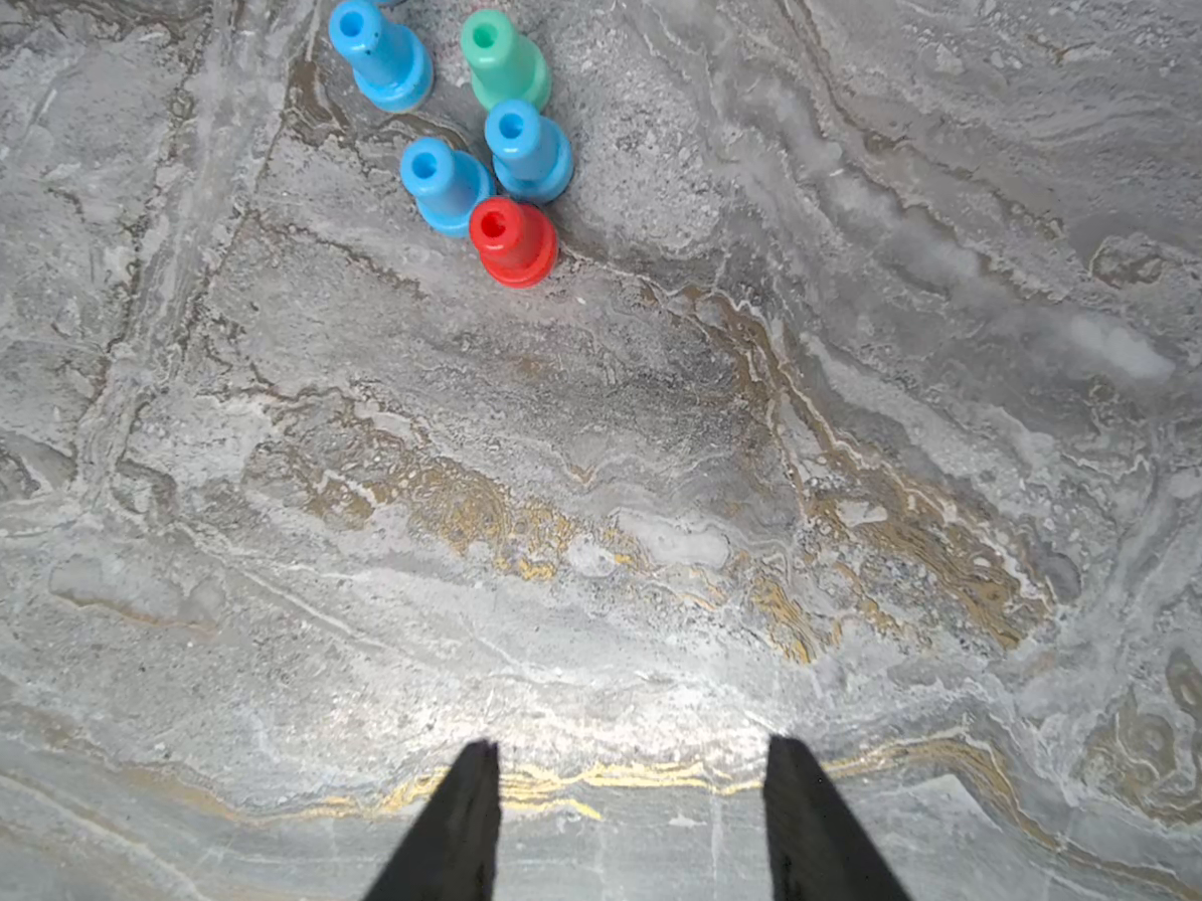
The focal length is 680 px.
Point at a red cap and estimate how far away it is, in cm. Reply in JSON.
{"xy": [510, 231], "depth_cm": 20.3}
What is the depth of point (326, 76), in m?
0.25
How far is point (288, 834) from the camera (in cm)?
24.0
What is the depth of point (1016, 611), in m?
0.22
